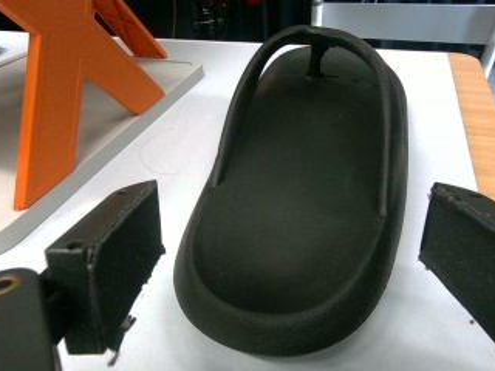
The slipper near (288, 248) is at a depth of fourteen centimetres.
The physical width of the slipper near (288, 248) comes out to nine centimetres.
